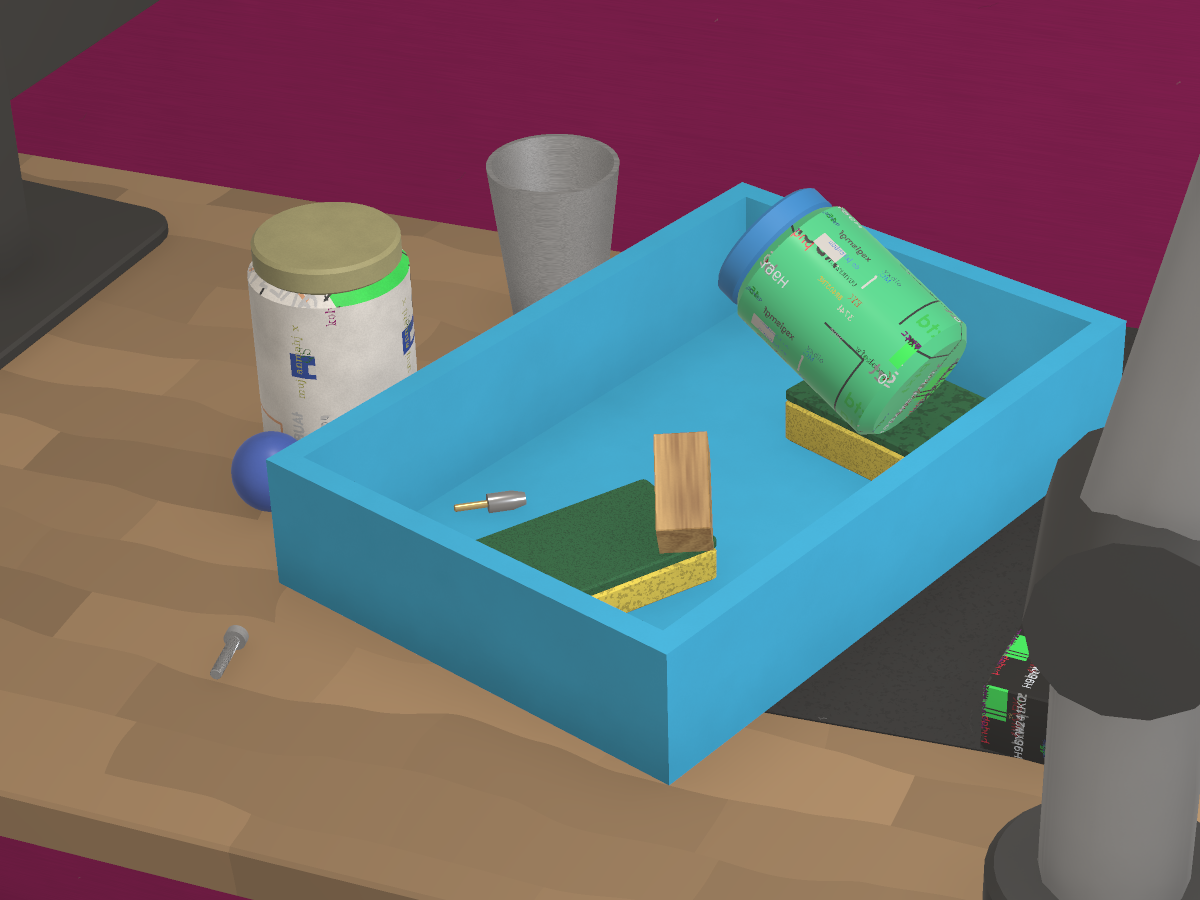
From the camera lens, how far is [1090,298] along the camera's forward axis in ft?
6.316

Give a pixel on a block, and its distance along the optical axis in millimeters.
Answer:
[683,492], 1436 millimeters

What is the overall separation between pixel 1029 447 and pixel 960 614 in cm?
10.9

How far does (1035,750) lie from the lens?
52.87 inches

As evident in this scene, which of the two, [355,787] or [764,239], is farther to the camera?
[764,239]

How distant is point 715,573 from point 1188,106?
1.805 feet

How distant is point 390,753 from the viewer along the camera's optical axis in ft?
4.489

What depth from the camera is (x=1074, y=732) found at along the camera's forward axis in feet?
3.829

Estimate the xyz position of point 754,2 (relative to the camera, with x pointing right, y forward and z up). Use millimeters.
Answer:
(101, 1904, 293)

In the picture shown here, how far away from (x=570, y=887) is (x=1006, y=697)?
22.1cm

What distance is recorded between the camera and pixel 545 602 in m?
1.344

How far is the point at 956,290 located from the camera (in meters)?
1.593

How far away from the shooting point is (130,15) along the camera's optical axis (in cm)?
185.7

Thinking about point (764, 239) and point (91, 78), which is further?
point (91, 78)

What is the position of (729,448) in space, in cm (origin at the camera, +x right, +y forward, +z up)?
(7.0, 157.8, 0.1)

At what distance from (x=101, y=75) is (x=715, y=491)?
79.0 centimetres

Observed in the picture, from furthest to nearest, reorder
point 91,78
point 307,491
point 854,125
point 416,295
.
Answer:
point 91,78
point 854,125
point 416,295
point 307,491

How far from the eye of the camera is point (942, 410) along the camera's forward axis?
1.545 meters

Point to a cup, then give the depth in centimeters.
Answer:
(552,210), 163.7 centimeters
